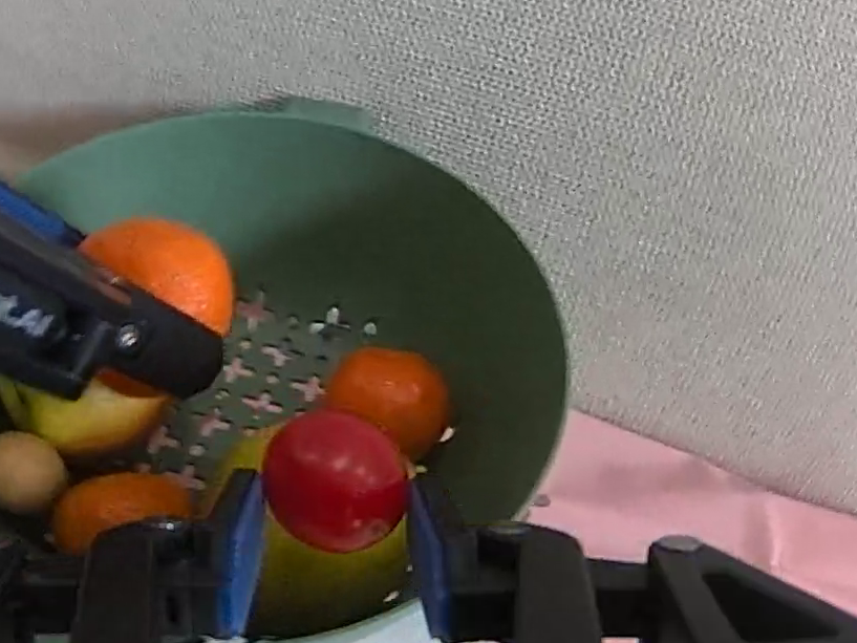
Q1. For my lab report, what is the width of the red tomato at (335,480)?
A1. 2.8 centimetres.

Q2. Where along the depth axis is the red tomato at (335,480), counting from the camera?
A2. 14.0 centimetres.

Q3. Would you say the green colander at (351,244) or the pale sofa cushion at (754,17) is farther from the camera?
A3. The green colander.

